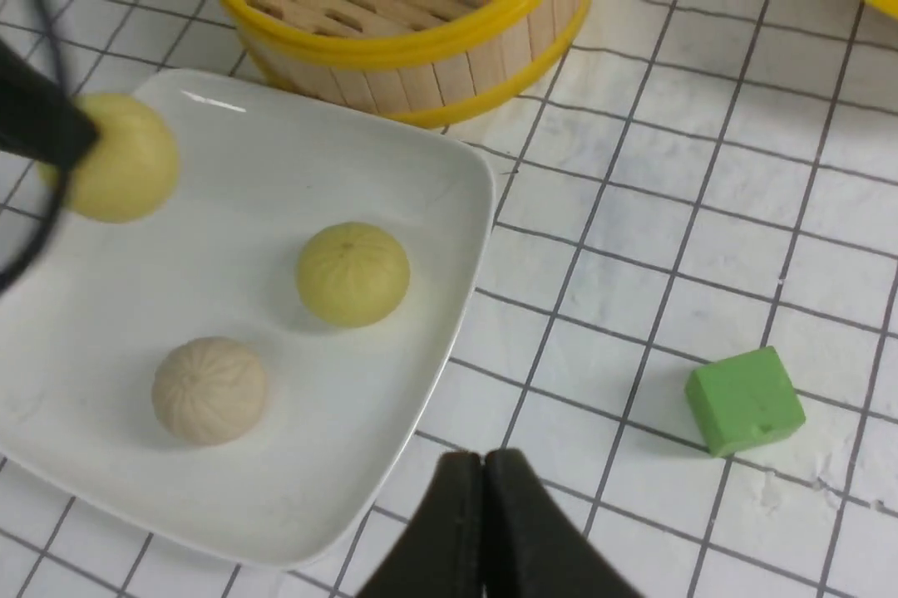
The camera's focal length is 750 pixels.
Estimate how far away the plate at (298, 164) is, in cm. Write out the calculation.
Real size ~ 23.8 cm
Edge pixels: (125, 519), (332, 105)
Size in the image = sqrt((332 - 125)**2 + (519 - 105)**2) = 463 px
Depth = focal length * real size / size in the image = 750 * 23.8 / 463 = 38.6 cm
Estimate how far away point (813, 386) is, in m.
0.343
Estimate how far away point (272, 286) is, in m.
0.400
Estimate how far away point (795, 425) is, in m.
0.306
